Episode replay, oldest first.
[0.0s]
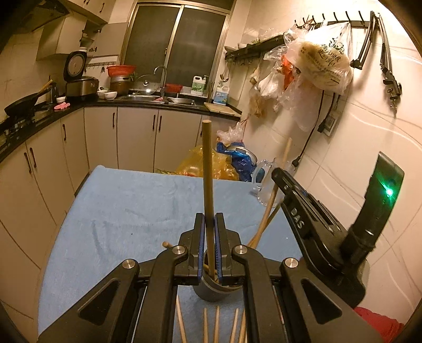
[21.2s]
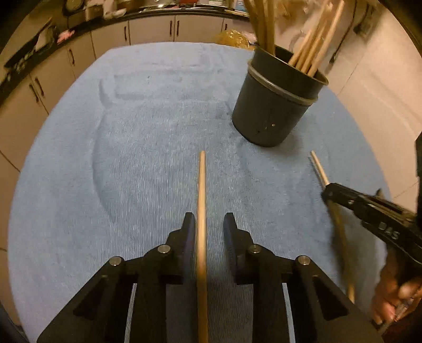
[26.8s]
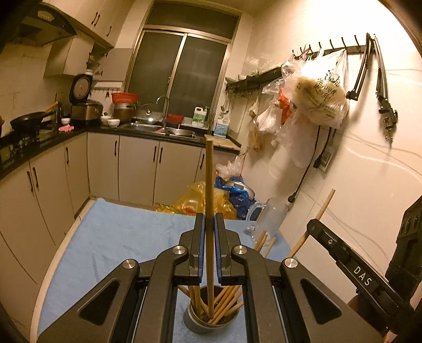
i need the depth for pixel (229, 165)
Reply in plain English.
Estimated at 1.245 m.
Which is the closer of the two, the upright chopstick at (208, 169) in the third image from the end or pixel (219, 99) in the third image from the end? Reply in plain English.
The nearer one is the upright chopstick at (208, 169) in the third image from the end.
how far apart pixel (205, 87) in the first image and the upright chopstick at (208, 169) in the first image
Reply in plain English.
The distance is about 1.890 m.
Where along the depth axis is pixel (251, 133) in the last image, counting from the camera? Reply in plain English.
About 1.136 m from the camera.
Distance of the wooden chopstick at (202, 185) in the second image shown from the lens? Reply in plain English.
Estimated at 0.146 m.
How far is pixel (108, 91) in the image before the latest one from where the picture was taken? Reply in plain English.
That's 0.205 m.
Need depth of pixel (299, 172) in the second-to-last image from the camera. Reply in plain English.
0.176 m or so.
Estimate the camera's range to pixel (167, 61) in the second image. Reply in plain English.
I'd estimate 0.270 m.
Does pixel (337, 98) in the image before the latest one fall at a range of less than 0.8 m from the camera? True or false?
True
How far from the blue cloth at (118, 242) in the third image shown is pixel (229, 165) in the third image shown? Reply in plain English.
The distance is about 1.001 m.
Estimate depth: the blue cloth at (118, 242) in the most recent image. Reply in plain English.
Maybe 0.363 m.
